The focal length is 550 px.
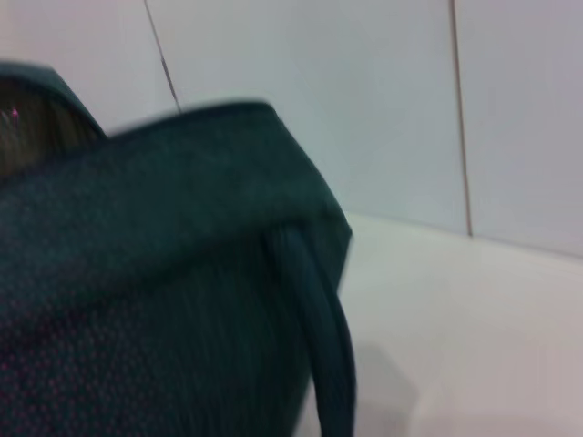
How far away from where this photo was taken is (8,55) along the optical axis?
3.059 ft

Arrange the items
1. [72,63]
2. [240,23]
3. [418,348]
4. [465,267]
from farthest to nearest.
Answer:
[72,63] > [240,23] > [465,267] > [418,348]

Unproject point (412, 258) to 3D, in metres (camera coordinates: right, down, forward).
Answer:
(0.095, 0.031, 0.456)

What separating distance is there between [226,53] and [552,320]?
37.0cm

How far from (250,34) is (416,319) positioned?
293 millimetres

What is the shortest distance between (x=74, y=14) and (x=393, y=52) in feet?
1.58

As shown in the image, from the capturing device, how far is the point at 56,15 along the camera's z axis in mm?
741

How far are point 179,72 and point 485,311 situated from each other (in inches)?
16.06

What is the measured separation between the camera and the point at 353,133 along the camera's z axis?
0.47 meters

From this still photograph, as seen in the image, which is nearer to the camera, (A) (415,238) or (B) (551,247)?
(B) (551,247)

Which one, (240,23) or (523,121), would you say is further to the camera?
(240,23)

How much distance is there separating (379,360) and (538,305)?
0.12m

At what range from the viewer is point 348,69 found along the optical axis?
0.44 m

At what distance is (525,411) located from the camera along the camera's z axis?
0.995 ft

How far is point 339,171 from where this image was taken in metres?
0.50

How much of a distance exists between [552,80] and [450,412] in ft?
0.68

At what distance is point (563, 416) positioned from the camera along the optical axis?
0.29 metres

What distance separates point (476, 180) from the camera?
0.41 meters

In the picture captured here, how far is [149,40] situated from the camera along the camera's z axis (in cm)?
61.6

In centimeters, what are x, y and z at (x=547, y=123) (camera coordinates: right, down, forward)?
(15.9, -6.2, 35.4)

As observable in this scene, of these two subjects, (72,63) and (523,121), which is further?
(72,63)

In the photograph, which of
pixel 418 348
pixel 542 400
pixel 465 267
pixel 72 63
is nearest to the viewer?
pixel 542 400

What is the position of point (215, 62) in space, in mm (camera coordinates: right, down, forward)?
(-82, -158, 553)
